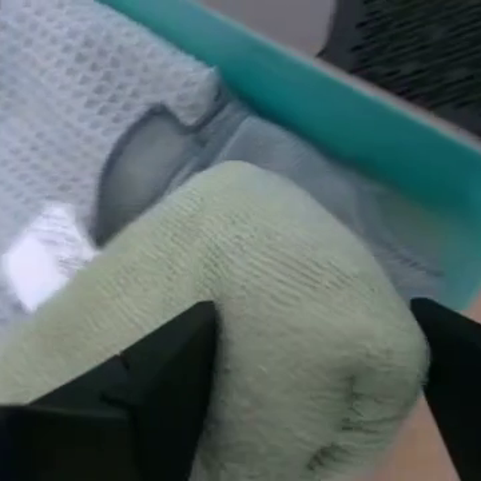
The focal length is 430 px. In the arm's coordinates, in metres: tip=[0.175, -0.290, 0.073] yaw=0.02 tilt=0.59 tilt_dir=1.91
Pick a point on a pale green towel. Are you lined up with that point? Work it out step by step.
Pale green towel: at (281, 321)
Spot straight below the gripper: (310, 316)
Gap right in the image ≈ -0.005 m
Gap up in the image ≈ -0.002 m
Image right, in the arm's axes = (cos(yaw), sin(yaw)) = (cos(0.02), sin(0.02)) = (1.000, 0.020)
Image up, in the arm's axes = (-sin(yaw), cos(yaw)) = (-0.020, 1.000)
Move = gap right * image right + gap up * image up = -0.005 * (1.000, 0.020) + (-0.002) * (-0.020, 1.000) = (-0.005, -0.002) m
New position = tip + move = (0.175, -0.290) + (-0.005, -0.002) = (0.170, -0.292) m
Length of the move = sqrt((-0.005)^2 + (-0.002)^2) = 0.005 m
Lined up (within 0.02 m)? 0.005 < 0.02, so yes
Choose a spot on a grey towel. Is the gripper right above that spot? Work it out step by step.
Grey towel: at (54, 147)
Spot straight below the gripper: (310, 316)
Gap right in the image ≈ -0.120 m
Gap up in the image ≈ 0.076 m
Image right, in the arm's axes = (cos(yaw), sin(yaw)) = (cos(0.02), sin(0.02)) = (1.000, 0.020)
Image up, in the arm's axes = (-sin(yaw), cos(yaw)) = (-0.020, 1.000)
Move = gap right * image right + gap up * image up = -0.120 * (1.000, 0.020) + 0.076 * (-0.020, 1.000) = (-0.122, 0.074) m
New position = tip + move = (0.175, -0.290) + (-0.122, 0.074) = (0.053, -0.216) m
Length of the move = sqrt((-0.122)^2 + 0.074^2) = 0.143 m
Lined up (within 0.02 m)? 0.143 >= 0.02, so no
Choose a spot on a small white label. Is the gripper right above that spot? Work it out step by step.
Small white label: at (47, 254)
Spot straight below the gripper: (310, 316)
Gap right in the image ≈ -0.116 m
Gap up in the image ≈ 0.026 m
Image right, in the arm's axes = (cos(yaw), sin(yaw)) = (cos(0.02), sin(0.02)) = (1.000, 0.020)
Image up, in the arm's axes = (-sin(yaw), cos(yaw)) = (-0.020, 1.000)
Move = gap right * image right + gap up * image up = -0.116 * (1.000, 0.020) + 0.026 * (-0.020, 1.000) = (-0.117, 0.024) m
New position = tip + move = (0.175, -0.290) + (-0.117, 0.024) = (0.058, -0.266) m
Length of the move = sqrt((-0.117)^2 + 0.024^2) = 0.119 m
Lined up (within 0.02 m)? 0.119 >= 0.02, so no
